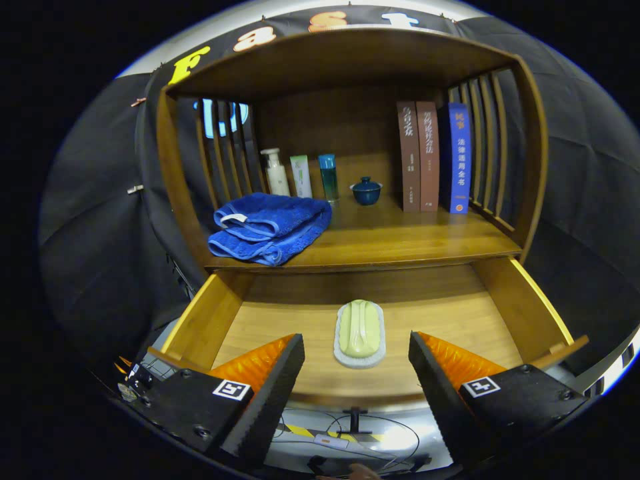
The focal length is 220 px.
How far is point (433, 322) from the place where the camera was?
11.15 inches

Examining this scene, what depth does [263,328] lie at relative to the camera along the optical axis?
1.124 feet

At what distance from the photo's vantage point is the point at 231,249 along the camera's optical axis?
0.342m

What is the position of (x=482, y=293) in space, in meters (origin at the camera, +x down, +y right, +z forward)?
(0.110, 0.286, 0.300)

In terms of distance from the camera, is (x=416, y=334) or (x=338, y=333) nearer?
(x=416, y=334)

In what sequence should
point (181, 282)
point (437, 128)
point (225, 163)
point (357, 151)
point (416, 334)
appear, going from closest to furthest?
point (416, 334)
point (437, 128)
point (225, 163)
point (357, 151)
point (181, 282)

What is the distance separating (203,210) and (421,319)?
1.150m

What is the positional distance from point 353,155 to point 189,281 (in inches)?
52.76

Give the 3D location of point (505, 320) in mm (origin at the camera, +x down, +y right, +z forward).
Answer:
(147, 288, 228)

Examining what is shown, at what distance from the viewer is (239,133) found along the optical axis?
45.8 cm

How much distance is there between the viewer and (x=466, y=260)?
250 mm

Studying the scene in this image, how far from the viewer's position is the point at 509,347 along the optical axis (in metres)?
0.190

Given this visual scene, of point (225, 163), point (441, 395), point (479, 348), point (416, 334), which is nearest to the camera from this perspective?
point (441, 395)

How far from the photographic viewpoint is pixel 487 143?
27.3 cm

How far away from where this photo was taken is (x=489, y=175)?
299mm

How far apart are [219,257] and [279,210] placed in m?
0.143

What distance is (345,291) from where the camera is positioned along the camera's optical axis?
0.389 meters

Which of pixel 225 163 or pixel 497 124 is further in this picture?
pixel 225 163

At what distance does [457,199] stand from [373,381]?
0.396m

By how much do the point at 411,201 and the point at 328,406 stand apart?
1.411 feet

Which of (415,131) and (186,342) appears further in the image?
(415,131)

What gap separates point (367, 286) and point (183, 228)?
346 millimetres

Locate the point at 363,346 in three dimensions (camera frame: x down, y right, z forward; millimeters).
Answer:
(164, 53, 258)
